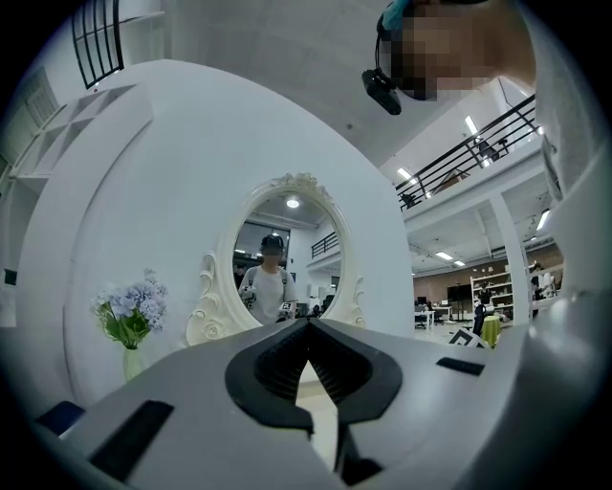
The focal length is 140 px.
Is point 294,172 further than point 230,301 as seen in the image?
Yes

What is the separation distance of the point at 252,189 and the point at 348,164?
0.689 meters

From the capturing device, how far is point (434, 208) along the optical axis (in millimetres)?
2651

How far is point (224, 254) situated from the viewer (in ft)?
1.378

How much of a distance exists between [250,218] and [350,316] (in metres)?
0.548

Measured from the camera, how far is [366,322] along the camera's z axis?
0.599m

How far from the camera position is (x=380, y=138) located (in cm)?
322.1

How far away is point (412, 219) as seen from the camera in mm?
3135

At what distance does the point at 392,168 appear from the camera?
372.9 cm

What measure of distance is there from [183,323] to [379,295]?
83.3 centimetres

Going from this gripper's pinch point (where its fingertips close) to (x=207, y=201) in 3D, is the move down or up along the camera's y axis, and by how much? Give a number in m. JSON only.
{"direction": "up", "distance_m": 0.212}

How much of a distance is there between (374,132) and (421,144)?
4.410 ft

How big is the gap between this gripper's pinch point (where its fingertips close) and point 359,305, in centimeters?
54.8

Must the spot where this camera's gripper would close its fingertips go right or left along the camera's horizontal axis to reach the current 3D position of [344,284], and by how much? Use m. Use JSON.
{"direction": "right", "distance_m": 0.155}

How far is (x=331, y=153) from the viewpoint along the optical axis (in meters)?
0.819

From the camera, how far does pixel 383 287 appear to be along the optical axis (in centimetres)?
72.2

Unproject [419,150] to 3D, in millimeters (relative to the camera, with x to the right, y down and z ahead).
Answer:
(3167, -2671, 2993)

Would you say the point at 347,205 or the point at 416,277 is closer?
the point at 347,205

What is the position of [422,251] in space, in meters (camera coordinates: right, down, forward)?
(4.132, 0.191, 4.345)

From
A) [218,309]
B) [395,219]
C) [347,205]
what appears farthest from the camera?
[395,219]

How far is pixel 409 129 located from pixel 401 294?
4.385 m

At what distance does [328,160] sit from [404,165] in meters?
4.366

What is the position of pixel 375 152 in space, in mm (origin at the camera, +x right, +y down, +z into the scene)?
(2034, -2751, 3588)

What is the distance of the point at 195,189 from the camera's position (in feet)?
1.434

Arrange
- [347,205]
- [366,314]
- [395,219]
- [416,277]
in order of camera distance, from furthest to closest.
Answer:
[416,277], [395,219], [347,205], [366,314]

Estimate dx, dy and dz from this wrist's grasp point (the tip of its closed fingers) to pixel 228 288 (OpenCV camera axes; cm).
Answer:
(-24.3, 7.5, 28.4)

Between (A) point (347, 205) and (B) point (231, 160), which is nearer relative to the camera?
(B) point (231, 160)
